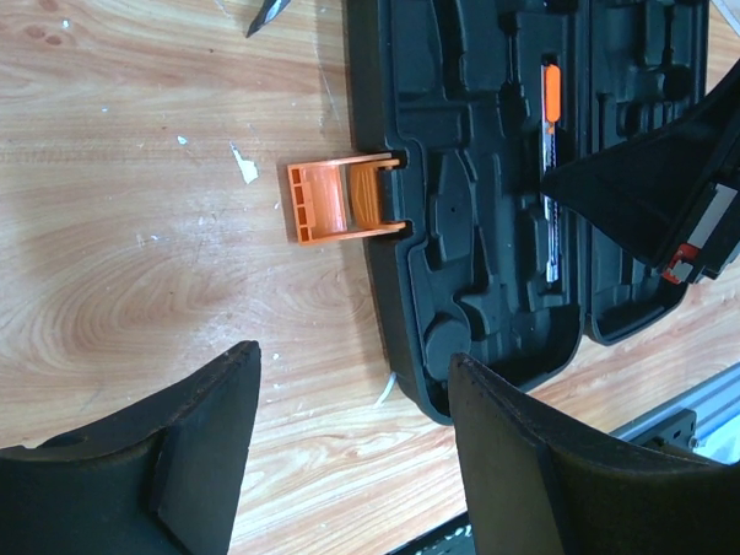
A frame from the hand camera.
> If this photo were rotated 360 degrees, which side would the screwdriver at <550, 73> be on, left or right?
right
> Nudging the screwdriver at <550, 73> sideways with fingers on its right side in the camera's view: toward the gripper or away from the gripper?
toward the gripper
